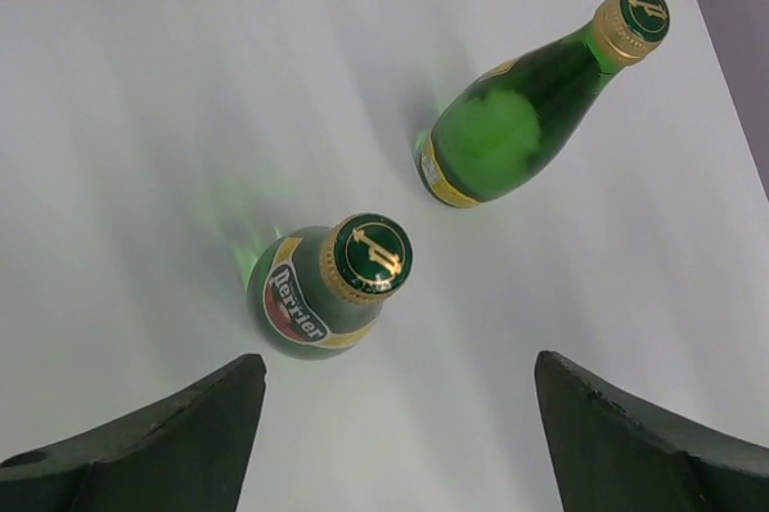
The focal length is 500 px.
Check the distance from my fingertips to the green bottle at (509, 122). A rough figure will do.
around 0.17 m
